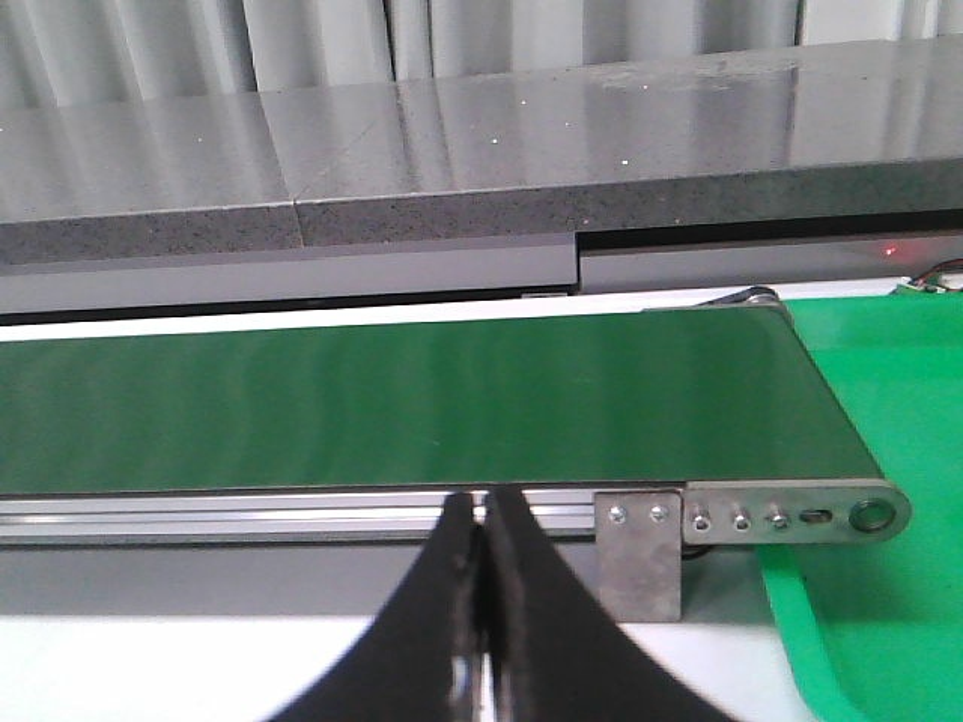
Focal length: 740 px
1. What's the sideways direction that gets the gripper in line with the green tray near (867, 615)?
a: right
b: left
a
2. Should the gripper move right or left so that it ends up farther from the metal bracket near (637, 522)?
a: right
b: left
b
